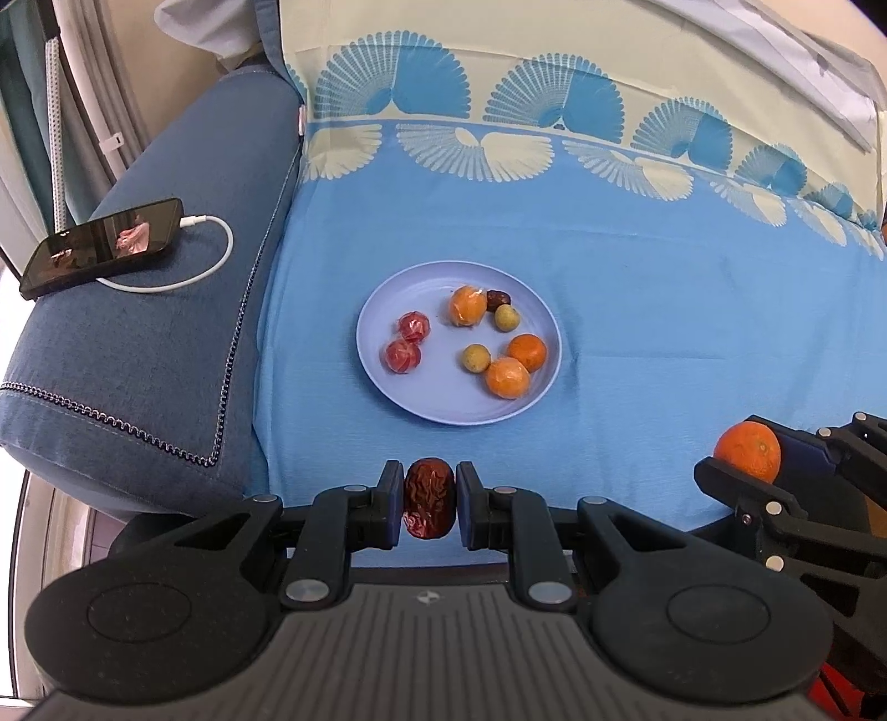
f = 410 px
Query: Before I pick it up, is the pale blue plate wider than 400 millimetres?
A) Yes B) No
Result: B) No
Query: What's farther from the viewpoint: the wrinkled red date or the phone?
A) the wrinkled red date B) the phone
Result: B) the phone
Query: Estimate the true distance between the backrest at (555, 84) and the pale blue plate at (444, 405).
A) 277 millimetres B) 188 millimetres C) 599 millimetres D) 407 millimetres
Result: C) 599 millimetres
Query: Judging from the image, how far is the wrinkled red date at (428, 502) from the phone at (100, 244)?
A) 324 millimetres B) 773 millimetres C) 501 millimetres D) 1195 millimetres
Result: A) 324 millimetres
